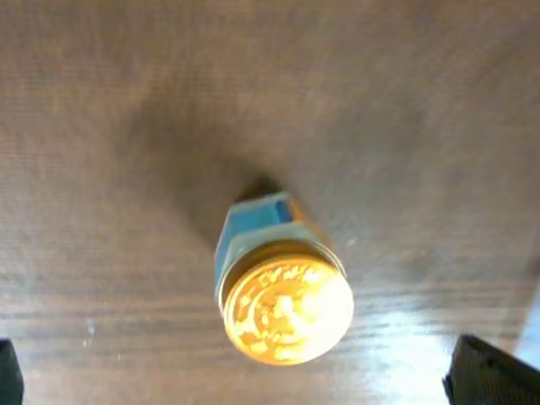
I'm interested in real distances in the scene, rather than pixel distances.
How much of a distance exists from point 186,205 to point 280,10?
7.9 cm

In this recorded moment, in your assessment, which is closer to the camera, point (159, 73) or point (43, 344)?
point (159, 73)

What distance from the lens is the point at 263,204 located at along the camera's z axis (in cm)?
16.5

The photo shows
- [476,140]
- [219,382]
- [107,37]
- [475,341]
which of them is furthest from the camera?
[219,382]

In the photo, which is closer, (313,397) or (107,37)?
(107,37)

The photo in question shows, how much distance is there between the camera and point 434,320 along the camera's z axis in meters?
0.206

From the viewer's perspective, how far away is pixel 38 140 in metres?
0.158

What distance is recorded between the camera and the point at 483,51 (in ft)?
0.548

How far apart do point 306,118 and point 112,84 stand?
2.82 inches

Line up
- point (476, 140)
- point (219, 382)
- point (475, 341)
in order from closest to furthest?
point (475, 341) → point (476, 140) → point (219, 382)

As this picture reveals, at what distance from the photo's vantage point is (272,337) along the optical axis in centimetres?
13.6

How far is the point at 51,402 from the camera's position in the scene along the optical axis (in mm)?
198

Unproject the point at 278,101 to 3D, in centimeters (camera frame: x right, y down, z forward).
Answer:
(0.3, -3.7, 16.4)

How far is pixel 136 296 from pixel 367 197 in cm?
10.4

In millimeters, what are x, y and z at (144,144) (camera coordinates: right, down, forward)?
(-47, -22, 163)

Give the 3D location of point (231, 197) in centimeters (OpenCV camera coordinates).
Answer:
(-1.5, -0.2, 17.5)

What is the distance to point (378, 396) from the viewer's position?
21.8 cm

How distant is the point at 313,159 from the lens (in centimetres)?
17.3

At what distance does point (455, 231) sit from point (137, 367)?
15.1 centimetres

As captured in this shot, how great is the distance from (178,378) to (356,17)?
0.553ft

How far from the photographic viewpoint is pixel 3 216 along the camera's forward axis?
0.166 meters

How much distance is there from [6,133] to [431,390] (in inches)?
8.67

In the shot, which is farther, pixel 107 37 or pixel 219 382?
pixel 219 382
